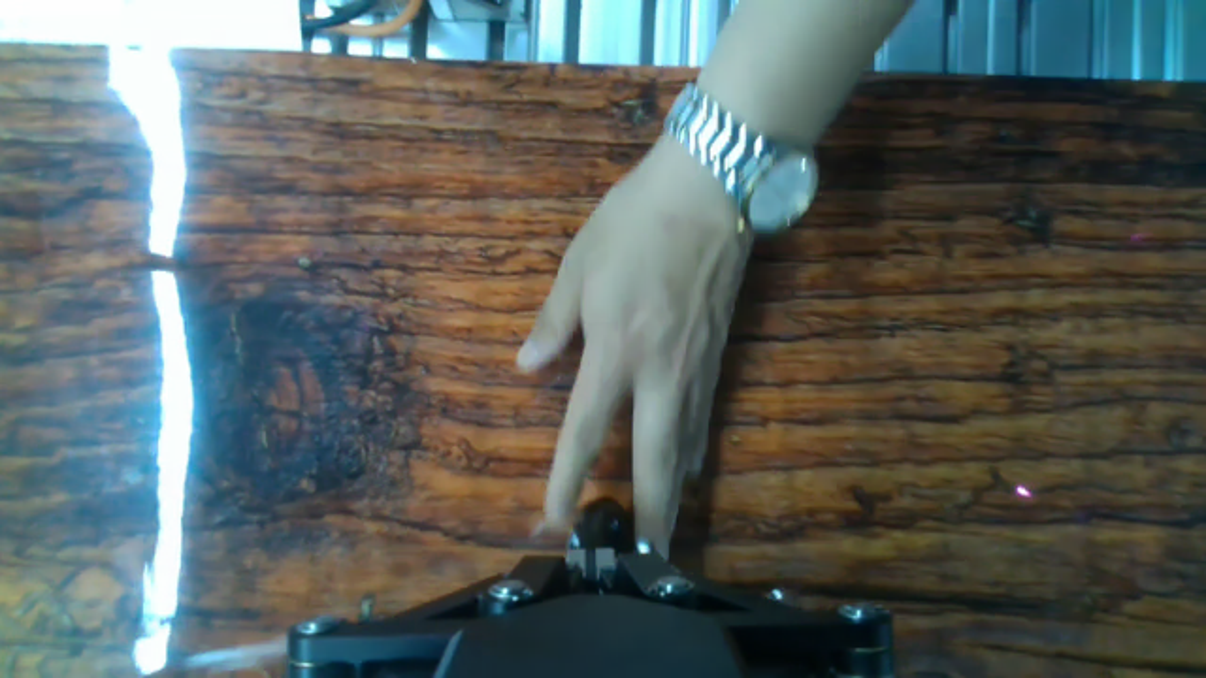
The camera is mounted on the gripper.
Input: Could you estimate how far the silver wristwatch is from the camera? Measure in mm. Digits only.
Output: 367
